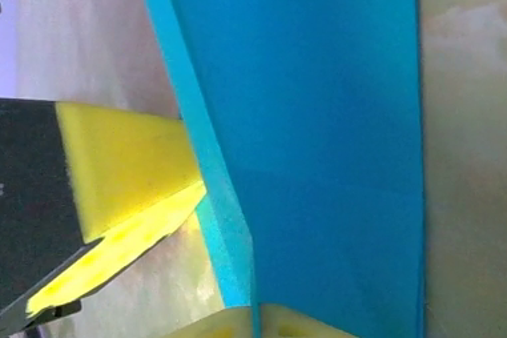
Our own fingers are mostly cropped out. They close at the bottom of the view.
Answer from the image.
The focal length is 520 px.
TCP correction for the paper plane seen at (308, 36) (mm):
right: 10, then up: 48
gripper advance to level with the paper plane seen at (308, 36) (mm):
24
